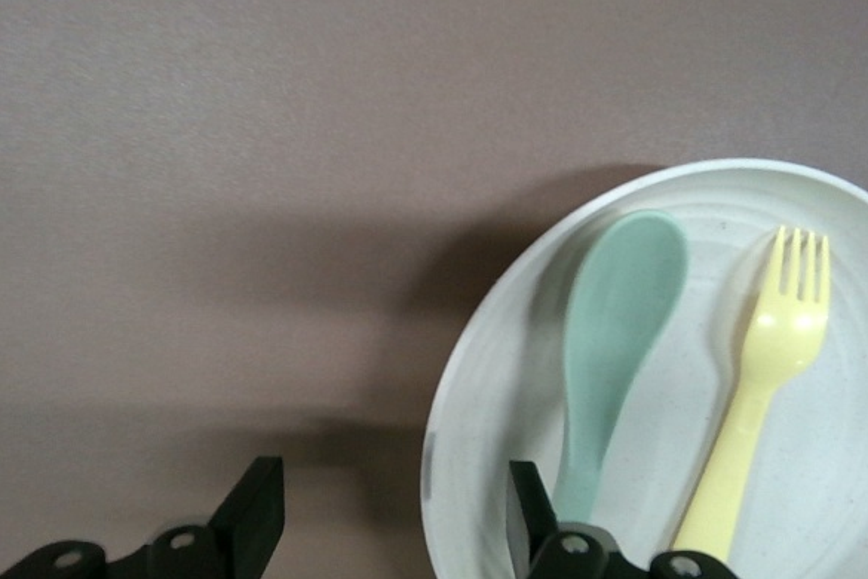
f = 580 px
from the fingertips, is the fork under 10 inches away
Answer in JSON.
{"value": true}

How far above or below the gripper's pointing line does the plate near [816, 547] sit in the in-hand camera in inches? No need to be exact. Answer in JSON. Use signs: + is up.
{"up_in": -2}

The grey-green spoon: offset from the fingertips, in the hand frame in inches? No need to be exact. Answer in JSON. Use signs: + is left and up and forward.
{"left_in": -3, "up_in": 3, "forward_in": 1}

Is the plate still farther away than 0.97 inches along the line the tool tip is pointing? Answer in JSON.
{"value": true}

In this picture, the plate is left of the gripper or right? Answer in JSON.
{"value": "right"}

